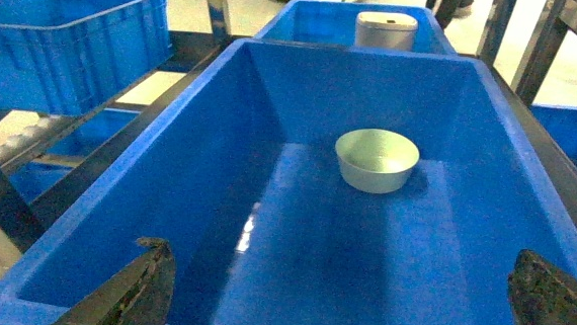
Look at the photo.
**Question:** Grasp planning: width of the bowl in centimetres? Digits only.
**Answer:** 11.5

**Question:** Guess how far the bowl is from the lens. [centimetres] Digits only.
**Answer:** 64.0

